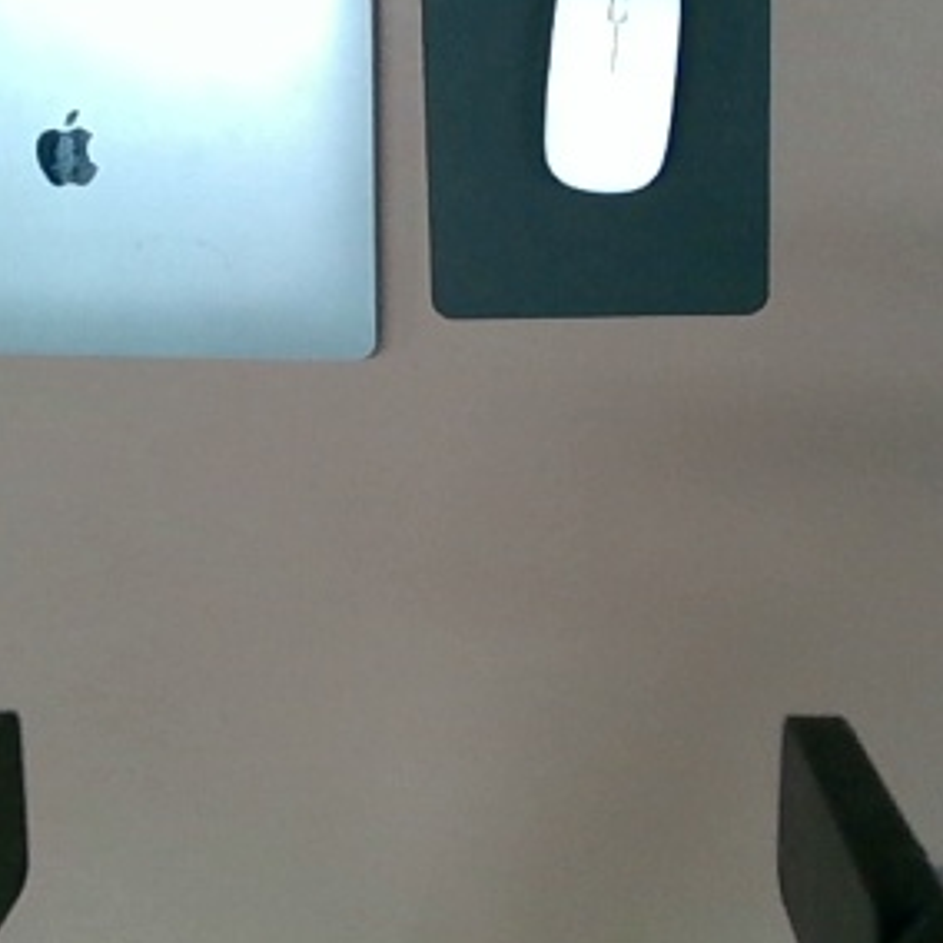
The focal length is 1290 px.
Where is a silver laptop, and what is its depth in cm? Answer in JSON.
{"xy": [84, 134], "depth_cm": 62.7}
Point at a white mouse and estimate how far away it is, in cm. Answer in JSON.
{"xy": [615, 8], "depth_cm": 59.4}
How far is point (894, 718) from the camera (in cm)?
66.4
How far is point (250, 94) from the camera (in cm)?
61.7
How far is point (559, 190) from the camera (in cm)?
62.5
